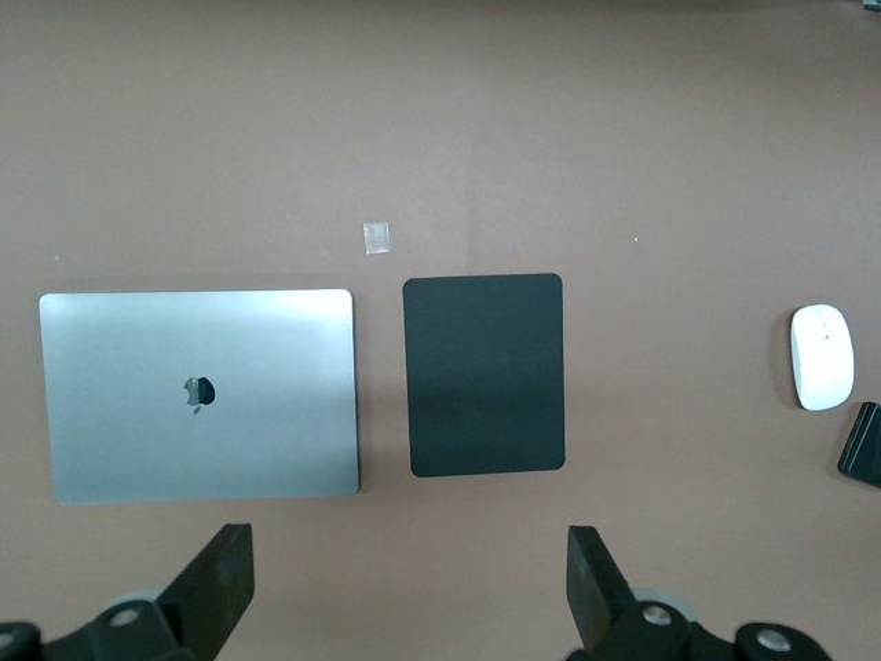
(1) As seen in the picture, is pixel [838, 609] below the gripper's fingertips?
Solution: Yes.
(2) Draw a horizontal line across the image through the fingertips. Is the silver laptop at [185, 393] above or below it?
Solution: Above.
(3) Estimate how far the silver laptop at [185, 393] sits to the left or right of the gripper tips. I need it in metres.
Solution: Left: 0.249 metres.
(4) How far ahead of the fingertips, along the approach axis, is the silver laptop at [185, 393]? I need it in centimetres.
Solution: Around 36.2 centimetres.
